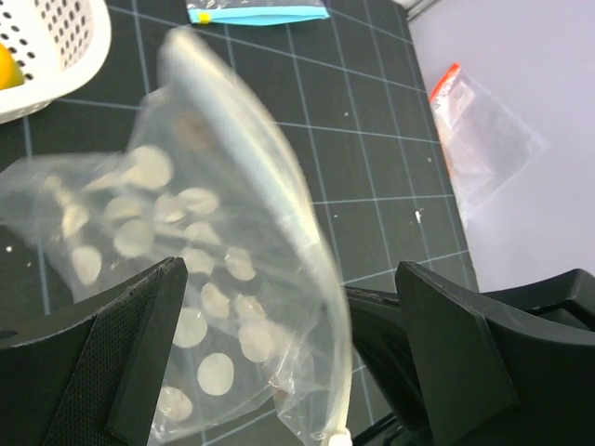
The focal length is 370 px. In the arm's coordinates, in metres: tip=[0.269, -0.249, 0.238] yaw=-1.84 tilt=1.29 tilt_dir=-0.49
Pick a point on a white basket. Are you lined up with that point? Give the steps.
White basket: at (57, 39)
Where the gripper would land if lowered vertically: (137, 313)
Error right in the picture: about -0.103 m
Error up in the picture: about 0.224 m
Picture right, in the arm's axes = (cos(yaw), sin(yaw)) = (cos(-1.84), sin(-1.84)) = (-0.266, -0.964)
Picture up, in the arm's axes = (-sin(yaw), cos(yaw)) = (0.964, -0.266)
Move = error right * picture right + error up * picture up = -0.103 * (-0.266, -0.964) + 0.224 * (0.964, -0.266) = (0.243, 0.040) m
Goal = tip + move = (0.269, -0.249) + (0.243, 0.040) = (0.512, -0.209) m
Distance to move = sqrt(0.243^2 + 0.040^2) = 0.246 m
Lined up (within 0.02 m)? 0.246 >= 0.02, so no
